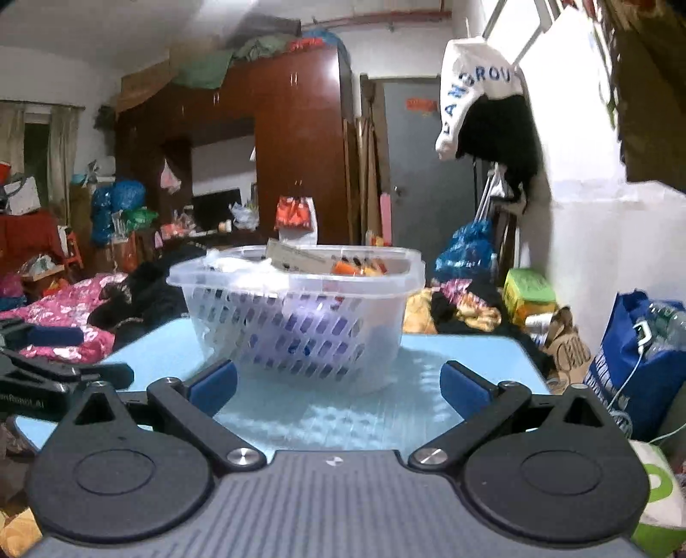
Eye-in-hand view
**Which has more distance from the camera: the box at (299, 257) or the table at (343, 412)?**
the box

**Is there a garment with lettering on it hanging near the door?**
Yes, there is.

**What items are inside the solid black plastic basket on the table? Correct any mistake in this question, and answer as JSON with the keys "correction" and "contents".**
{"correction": "The basket is clear or translucent plastic, not solid black.", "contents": "assorted items, including some orange ones near the top"}

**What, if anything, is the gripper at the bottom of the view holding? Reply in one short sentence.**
The gripper isn't holding anything.

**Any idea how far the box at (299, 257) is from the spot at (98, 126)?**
4032 mm

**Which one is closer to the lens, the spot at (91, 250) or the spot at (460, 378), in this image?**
the spot at (460, 378)

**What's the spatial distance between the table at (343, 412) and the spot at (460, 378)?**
208 mm

